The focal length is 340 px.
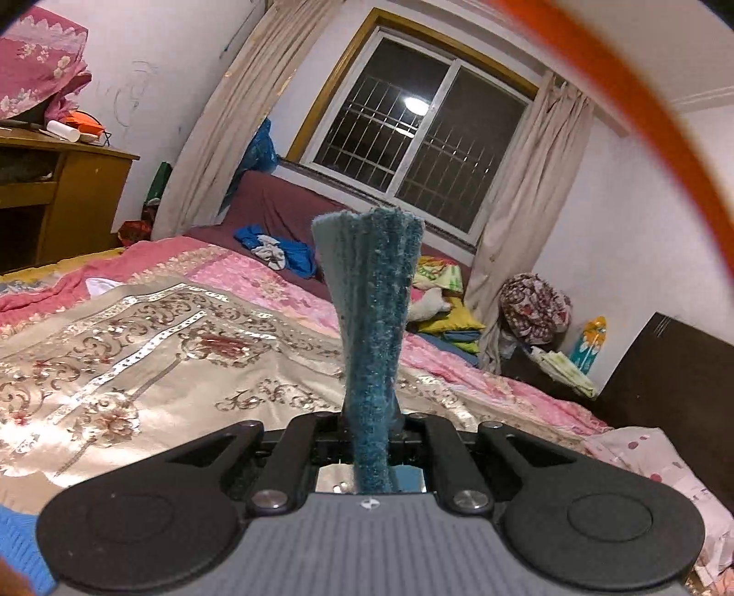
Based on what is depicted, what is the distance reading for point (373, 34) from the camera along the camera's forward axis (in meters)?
1.88

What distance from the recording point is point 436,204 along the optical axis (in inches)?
90.54

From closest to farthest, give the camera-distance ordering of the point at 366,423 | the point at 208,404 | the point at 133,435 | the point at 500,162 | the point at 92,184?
1. the point at 366,423
2. the point at 133,435
3. the point at 208,404
4. the point at 92,184
5. the point at 500,162

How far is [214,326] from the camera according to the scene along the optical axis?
62.0 cm

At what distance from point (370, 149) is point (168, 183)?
1.38 m

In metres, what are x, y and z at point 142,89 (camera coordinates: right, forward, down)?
(-1.173, 1.169, -1.197)

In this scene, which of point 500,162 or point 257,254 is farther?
point 500,162

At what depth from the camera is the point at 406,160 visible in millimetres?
2194

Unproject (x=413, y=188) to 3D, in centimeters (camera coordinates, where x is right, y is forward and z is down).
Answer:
(31.3, 226.4, -92.4)

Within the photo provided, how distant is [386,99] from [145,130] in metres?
1.64

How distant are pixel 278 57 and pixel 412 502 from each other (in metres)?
2.42

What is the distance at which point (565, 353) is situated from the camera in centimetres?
194.2

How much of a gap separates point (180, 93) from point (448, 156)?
72.86 inches

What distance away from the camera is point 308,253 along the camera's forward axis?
5.893 feet

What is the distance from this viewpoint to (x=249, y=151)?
188.3cm

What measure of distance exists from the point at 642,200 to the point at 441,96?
1568 millimetres

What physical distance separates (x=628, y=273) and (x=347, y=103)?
2.17m

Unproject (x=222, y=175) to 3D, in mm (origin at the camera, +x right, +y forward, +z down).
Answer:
(-888, 1814, -883)

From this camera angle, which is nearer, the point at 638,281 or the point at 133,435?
the point at 133,435

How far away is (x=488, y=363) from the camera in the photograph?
6.408 feet

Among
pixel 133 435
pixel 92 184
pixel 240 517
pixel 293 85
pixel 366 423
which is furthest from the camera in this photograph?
pixel 293 85

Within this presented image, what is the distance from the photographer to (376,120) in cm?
215.5
